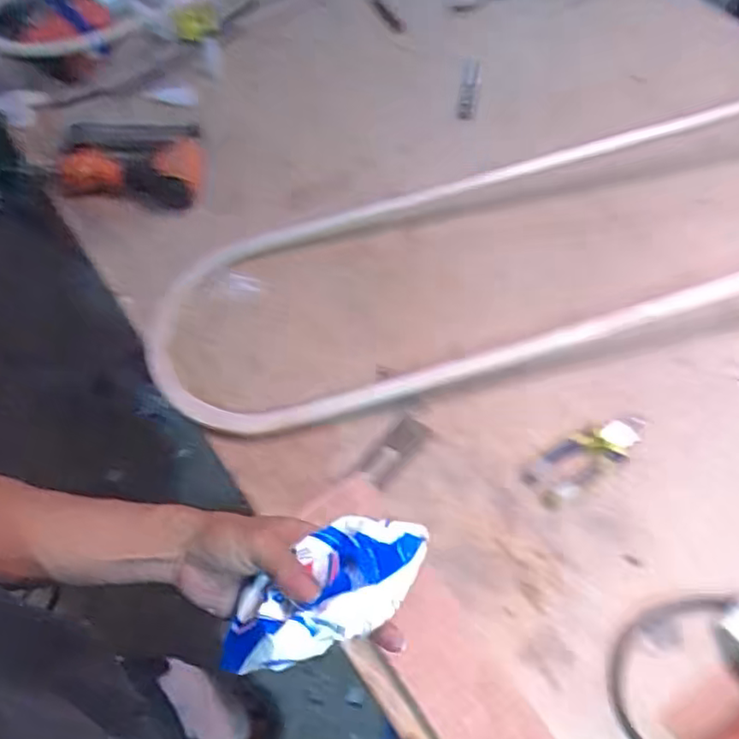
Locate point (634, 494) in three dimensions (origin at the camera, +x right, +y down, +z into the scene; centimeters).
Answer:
(29.0, 13.7, 68.1)

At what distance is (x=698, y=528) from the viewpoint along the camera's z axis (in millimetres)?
664

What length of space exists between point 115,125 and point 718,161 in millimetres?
902

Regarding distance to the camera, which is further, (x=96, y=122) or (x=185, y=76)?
(x=185, y=76)

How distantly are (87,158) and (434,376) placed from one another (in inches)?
24.44

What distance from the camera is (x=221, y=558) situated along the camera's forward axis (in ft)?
1.49

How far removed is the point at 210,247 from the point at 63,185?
0.25 metres

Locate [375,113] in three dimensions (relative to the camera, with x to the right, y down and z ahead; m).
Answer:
(0.011, -0.503, 1.218)

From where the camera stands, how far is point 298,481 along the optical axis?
2.330 feet

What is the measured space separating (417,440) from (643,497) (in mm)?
255

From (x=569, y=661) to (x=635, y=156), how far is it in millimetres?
678

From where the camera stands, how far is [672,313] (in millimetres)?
748

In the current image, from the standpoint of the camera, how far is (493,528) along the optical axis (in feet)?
2.23

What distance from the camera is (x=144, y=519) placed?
1.556ft

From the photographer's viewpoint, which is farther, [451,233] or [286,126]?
[286,126]

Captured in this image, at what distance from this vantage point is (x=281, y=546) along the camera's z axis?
454mm

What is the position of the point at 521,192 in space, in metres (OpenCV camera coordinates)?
(0.224, -0.261, 0.917)

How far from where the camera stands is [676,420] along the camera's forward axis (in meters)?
0.71

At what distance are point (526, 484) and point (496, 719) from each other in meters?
0.24

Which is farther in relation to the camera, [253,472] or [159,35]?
[159,35]

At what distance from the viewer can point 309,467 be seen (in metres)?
0.71

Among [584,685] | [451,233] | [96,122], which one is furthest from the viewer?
[96,122]

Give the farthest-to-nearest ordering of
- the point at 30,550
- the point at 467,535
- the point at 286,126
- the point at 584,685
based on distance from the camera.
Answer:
the point at 286,126 → the point at 467,535 → the point at 584,685 → the point at 30,550
